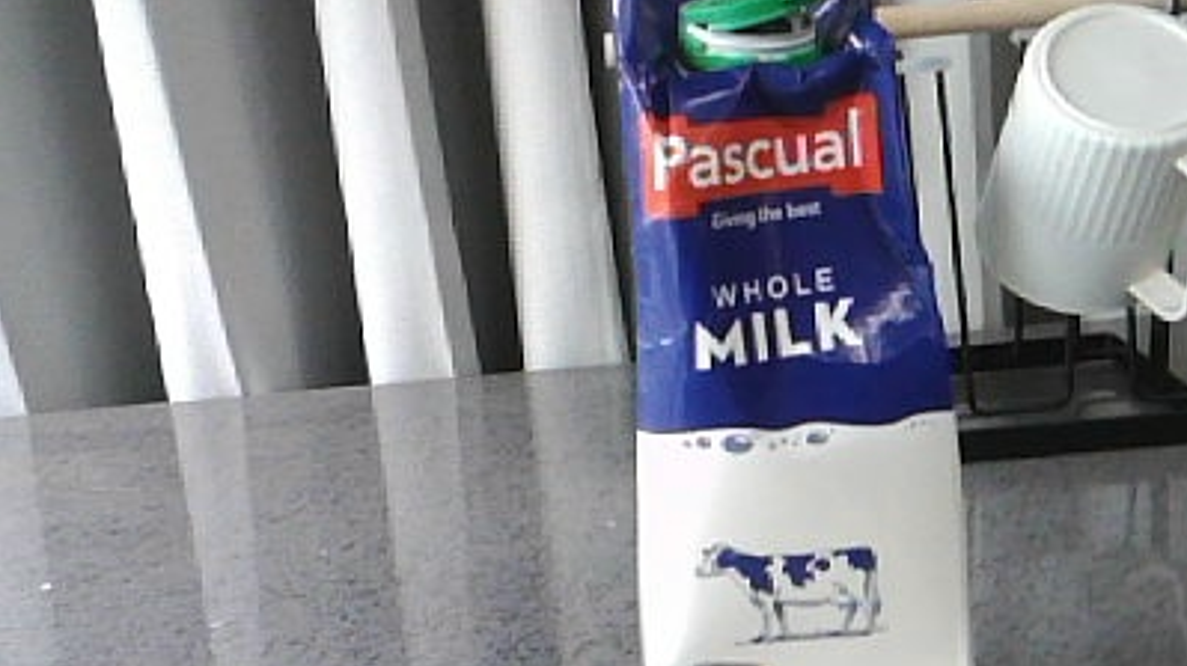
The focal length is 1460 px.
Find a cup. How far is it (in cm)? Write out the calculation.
Position in the image: (1105, 153)
Edge pixels: (1087, 314), (1173, 20)
Size in the image = √((1173 - 1087)² + (314 - 20)²) = 306 px
Real size ≈ 11.7 cm
Depth = focal length · real size / size in the image = 1460 · 11.7 / 306 = 55.8 cm
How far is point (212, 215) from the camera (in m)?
0.739
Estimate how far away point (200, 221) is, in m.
0.736
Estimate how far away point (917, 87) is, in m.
0.610
